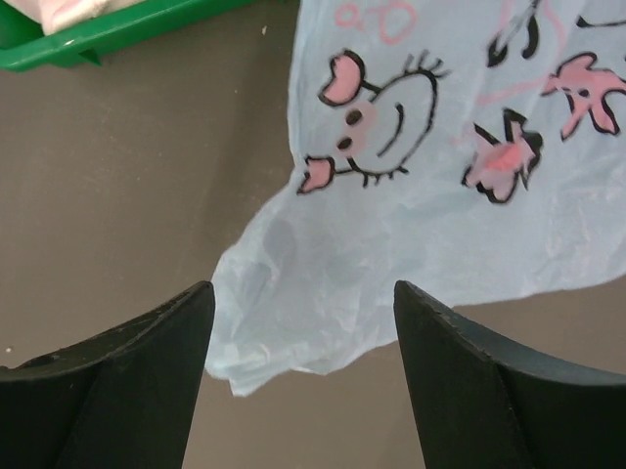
Query: Which is closer to the camera if you compare the spot at pixel (x=100, y=135) and the spot at pixel (x=338, y=443)? Return JSON.
Result: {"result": "spot at pixel (x=100, y=135)"}
Query: Range to the spot at pixel (x=205, y=211)? In cm, please. Roughly is fine. Return JSON.
Result: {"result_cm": 32}
Query: Less than 20 centimeters between the lens and the spot at pixel (x=118, y=100)? Return JSON.
Result: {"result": false}
Query: The spot at pixel (x=3, y=134) vs the spot at pixel (x=543, y=376): is the first one farther from the camera? Return JSON.
Result: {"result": true}
Query: What distance is there between the spot at pixel (x=100, y=135) and the spot at pixel (x=3, y=134)? In cm, please. Roughly is fine. Return JSON.
Result: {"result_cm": 8}
Query: Find the depth of the spot at pixel (x=79, y=356). In cm, please. Roughly is fine. Return JSON.
Result: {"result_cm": 8}
Query: How far are the spot at pixel (x=205, y=211) and the spot at pixel (x=338, y=443) from each other? In cm, please. Roughly is fine. Return JSON.
Result: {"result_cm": 25}
